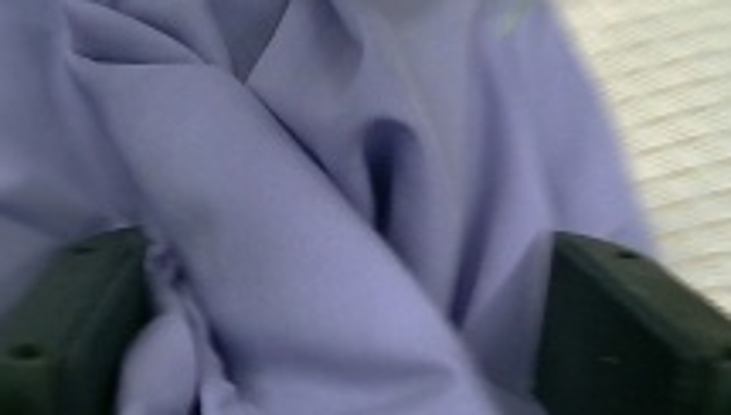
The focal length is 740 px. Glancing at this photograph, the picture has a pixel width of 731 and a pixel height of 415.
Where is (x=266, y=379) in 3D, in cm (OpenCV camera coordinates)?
(-1.2, 2.0, 8.5)

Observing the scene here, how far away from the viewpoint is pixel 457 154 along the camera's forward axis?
0.102 metres

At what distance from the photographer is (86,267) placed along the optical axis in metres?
0.085

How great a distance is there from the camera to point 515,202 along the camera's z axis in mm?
102

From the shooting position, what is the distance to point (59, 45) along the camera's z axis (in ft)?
0.353

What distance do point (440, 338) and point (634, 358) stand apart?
20mm

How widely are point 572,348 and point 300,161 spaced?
0.134ft

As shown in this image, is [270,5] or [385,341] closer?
[385,341]

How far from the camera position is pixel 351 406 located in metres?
0.081

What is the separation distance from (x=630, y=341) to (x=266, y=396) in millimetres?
40

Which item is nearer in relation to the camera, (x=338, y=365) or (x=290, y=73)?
(x=338, y=365)

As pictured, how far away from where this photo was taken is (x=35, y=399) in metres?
0.064

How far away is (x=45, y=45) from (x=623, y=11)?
4.56 inches

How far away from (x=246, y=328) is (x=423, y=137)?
0.116ft

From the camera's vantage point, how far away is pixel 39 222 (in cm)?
9.7

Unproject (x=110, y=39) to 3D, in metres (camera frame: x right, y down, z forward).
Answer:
(-0.036, -0.024, 0.105)

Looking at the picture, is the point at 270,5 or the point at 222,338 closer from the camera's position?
the point at 222,338

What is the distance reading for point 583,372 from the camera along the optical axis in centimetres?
8.7

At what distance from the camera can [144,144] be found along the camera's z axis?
0.317 feet

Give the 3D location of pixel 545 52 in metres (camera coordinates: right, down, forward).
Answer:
(0.027, -0.023, 0.117)

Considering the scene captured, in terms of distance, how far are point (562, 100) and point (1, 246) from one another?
82 mm
